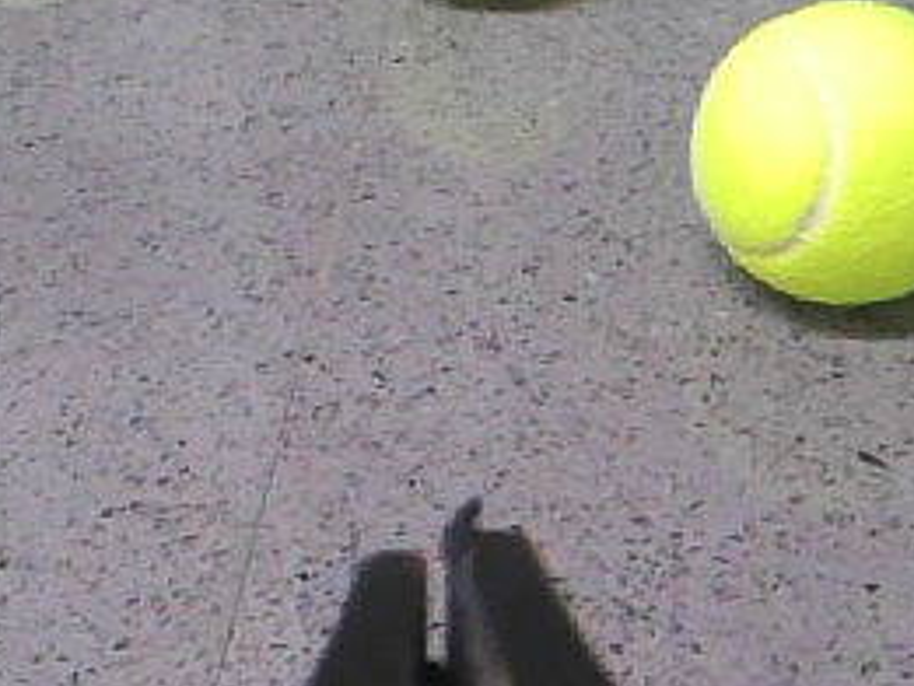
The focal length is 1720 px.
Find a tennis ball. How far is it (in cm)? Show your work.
Position in the image: (852, 138)
Endpoints: (849, 1), (849, 302)
Size in pixels = 302 − 1 = 301 px
Actual size ≈ 6.4 cm
Depth = focal length × actual size / size in pixels = 1720 × 6.4 / 301 = 36.6 cm
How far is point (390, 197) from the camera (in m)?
0.430
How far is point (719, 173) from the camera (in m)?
0.373
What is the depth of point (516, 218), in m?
0.421
